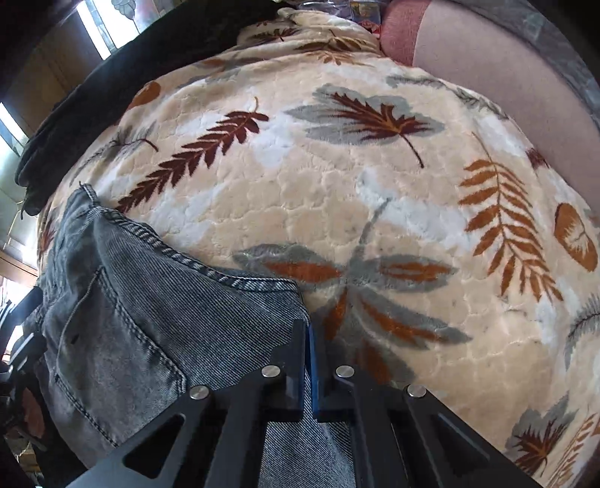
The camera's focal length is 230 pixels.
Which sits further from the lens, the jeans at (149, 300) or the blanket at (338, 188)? The blanket, by depth.
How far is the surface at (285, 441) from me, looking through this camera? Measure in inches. The camera is 4.1 inches from the surface at (285, 441).
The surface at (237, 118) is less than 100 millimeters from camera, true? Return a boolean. False
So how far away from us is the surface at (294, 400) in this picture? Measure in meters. Its depth is about 0.067 meters.
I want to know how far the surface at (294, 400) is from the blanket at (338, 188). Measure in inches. My estimate is 5.6 inches.
